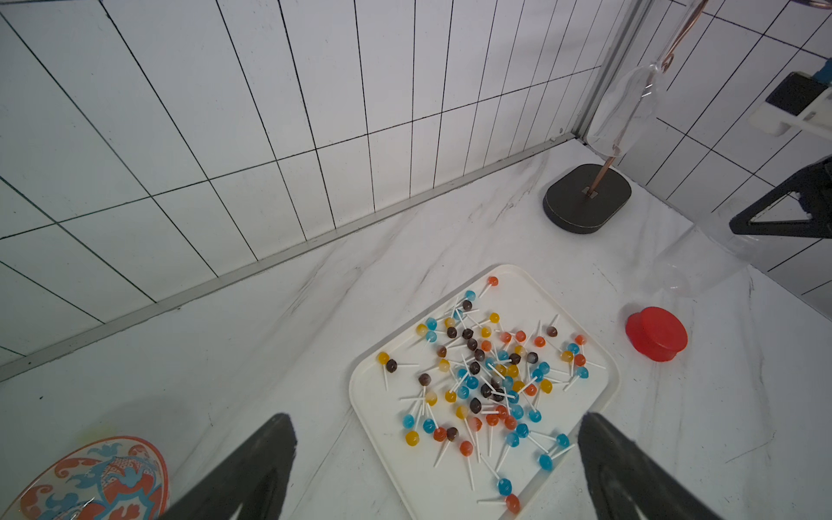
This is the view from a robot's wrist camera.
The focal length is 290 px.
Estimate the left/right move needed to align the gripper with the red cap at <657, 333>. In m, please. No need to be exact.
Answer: Right 0.31 meters
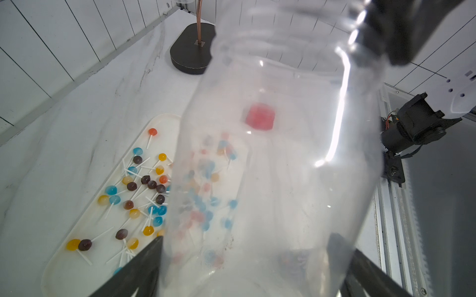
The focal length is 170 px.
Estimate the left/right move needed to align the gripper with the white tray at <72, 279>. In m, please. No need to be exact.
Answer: Left 0.23 meters
